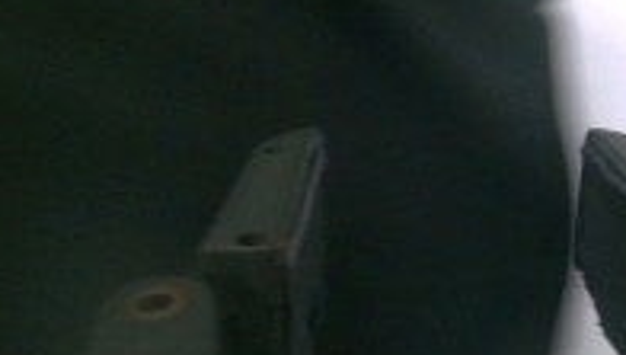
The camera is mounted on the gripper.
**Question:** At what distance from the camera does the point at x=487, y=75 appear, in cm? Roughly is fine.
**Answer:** 15

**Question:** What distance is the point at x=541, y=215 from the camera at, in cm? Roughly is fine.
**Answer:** 12

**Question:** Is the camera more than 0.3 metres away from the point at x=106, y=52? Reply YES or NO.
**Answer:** NO

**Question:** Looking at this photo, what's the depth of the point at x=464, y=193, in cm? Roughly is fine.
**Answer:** 13

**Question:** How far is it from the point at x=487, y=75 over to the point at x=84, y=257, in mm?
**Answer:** 88

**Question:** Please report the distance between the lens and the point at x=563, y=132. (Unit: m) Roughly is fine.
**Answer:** 0.14

